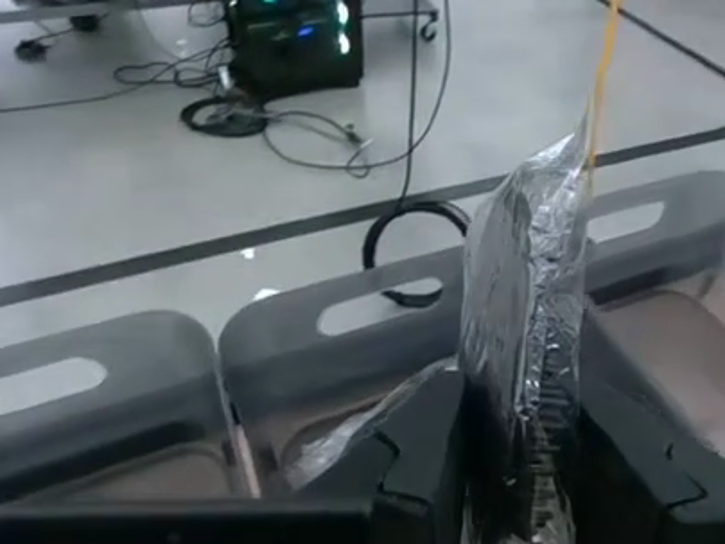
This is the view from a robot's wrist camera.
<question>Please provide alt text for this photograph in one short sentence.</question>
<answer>A gripper holds a shiny silver bag above a row of grey chairs.</answer>
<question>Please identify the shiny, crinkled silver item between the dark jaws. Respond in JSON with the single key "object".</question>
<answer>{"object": "plastic or foil bag"}</answer>
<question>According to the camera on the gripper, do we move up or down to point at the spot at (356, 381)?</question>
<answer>Down.</answer>
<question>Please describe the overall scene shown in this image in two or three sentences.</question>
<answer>The view looks down past a dark gripper holding a crinkled silver bag, with a thin yellow-orange strand rising above it. Grey chairs with slotted backs stand in a row across the scene. Beyond them, black cables lie on a pale floor near a dark box with glowing lights.</answer>
